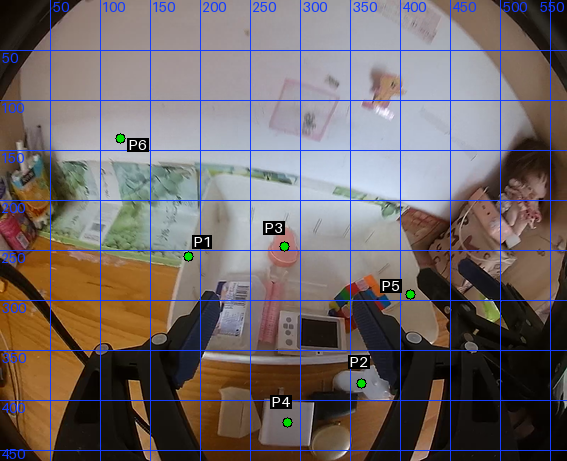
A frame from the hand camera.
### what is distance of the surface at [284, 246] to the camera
33.2 cm

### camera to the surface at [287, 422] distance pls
16.4 cm

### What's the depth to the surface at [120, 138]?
22.8 cm

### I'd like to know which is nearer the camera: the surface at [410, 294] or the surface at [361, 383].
The surface at [361, 383]

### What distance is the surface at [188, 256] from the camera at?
20.9 cm

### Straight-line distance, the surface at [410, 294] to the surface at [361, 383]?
14.7 cm

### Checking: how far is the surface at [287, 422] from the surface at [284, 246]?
24.3 cm

